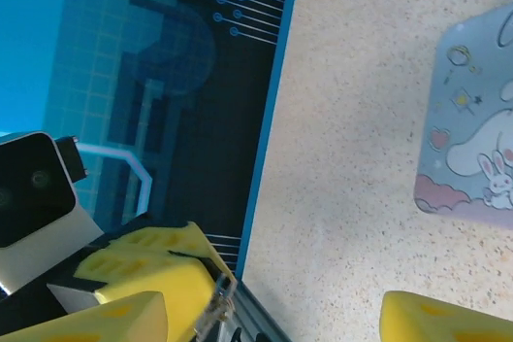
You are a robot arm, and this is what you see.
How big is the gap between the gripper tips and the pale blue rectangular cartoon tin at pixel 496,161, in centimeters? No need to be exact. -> I'd put it at 18 cm.
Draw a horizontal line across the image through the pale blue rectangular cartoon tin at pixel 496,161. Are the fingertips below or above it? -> The fingertips appear below the pale blue rectangular cartoon tin at pixel 496,161 in the image.
